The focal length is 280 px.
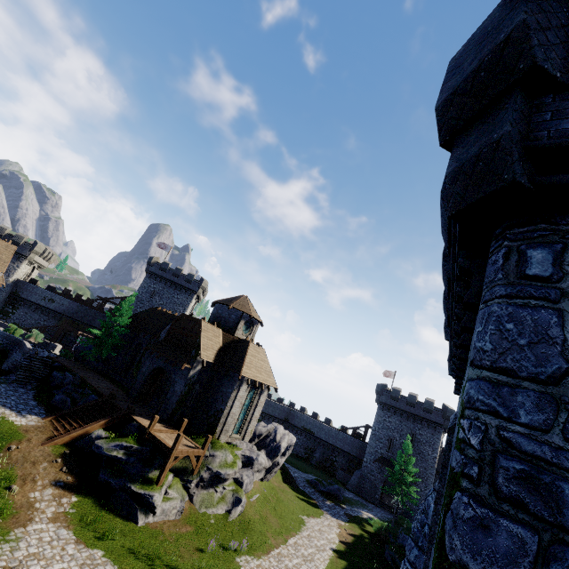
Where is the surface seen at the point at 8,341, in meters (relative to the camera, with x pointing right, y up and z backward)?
(-28.11, -5.84, -28.97)

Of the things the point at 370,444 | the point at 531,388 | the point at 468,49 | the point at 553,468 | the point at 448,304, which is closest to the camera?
the point at 553,468

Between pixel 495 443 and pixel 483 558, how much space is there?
867 mm

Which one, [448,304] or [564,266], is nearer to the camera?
[564,266]

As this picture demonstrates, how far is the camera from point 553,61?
3162 mm

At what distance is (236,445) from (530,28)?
97.1ft

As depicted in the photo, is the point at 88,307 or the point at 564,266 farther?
the point at 88,307

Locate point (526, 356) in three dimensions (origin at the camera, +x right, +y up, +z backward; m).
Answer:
(2.28, -0.68, -2.68)

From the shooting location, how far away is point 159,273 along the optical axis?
54.0m

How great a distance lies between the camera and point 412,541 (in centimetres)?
888

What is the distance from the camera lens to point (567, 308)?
2707 mm

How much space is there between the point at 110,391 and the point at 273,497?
1809 cm

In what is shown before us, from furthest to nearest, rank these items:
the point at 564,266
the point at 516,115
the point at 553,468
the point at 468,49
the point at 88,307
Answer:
the point at 88,307 > the point at 468,49 > the point at 516,115 > the point at 564,266 > the point at 553,468

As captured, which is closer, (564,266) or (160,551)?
(564,266)

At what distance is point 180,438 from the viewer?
19.3m

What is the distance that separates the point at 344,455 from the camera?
50719 millimetres

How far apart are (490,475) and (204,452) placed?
23171mm

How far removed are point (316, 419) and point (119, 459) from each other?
4730 cm

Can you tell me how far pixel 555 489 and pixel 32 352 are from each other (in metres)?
40.2

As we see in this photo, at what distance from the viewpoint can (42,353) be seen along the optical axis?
100 ft

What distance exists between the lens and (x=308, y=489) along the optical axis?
35.7 m

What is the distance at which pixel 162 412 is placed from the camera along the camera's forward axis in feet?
79.2

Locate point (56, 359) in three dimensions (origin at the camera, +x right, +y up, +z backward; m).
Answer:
(-23.61, -7.78, -29.45)
